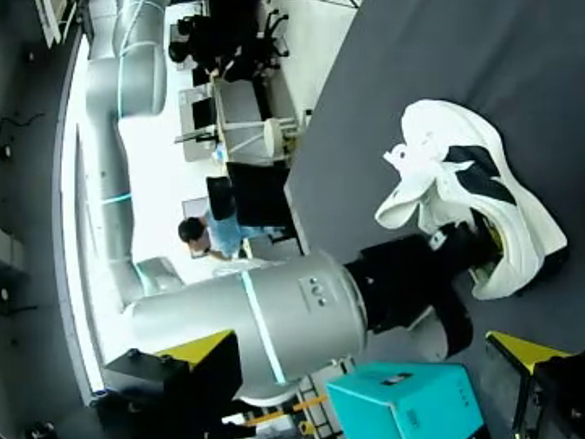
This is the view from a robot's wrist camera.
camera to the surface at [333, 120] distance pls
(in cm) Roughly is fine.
I'd say 79 cm.
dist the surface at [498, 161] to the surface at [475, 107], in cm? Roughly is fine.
Roughly 8 cm in a straight line.
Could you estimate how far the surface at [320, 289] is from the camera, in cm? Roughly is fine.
About 25 cm from the camera.
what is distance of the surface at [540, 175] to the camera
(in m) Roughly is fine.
Depth: 0.30 m.
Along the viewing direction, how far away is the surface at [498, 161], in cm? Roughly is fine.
34 cm or so.
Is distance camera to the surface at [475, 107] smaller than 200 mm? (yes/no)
no
